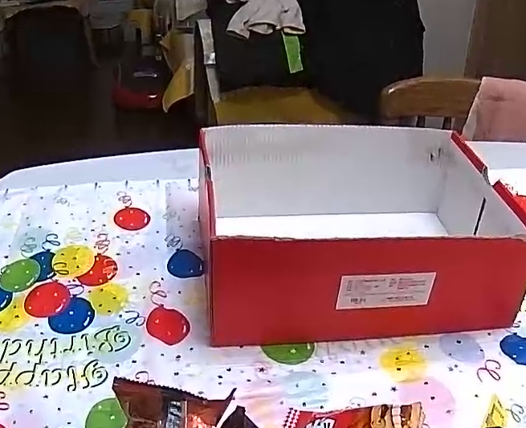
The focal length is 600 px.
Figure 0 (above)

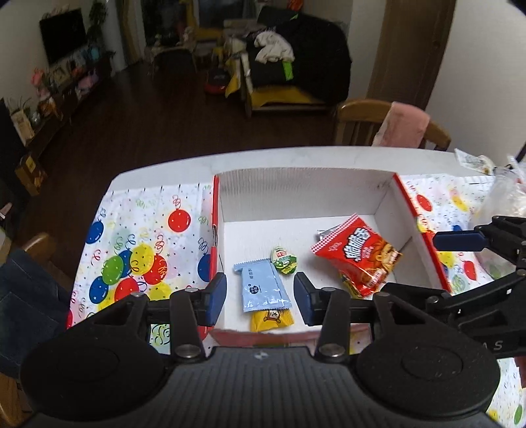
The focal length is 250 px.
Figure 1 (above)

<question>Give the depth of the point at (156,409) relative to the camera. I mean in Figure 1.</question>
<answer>~4 cm</answer>
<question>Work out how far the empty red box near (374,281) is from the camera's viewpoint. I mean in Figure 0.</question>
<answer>~46 cm</answer>
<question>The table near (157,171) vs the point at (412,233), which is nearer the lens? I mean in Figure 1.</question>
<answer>the point at (412,233)</answer>
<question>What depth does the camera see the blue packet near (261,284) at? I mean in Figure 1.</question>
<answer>~31 cm</answer>
